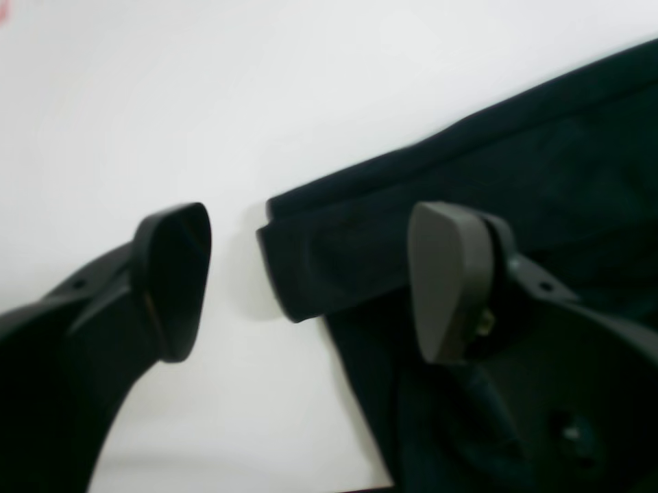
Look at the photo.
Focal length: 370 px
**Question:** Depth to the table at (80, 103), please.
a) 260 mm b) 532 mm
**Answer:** a

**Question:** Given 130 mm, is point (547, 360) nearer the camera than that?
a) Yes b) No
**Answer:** a

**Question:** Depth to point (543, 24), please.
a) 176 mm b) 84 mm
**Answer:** a

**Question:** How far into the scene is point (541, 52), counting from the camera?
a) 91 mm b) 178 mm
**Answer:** b

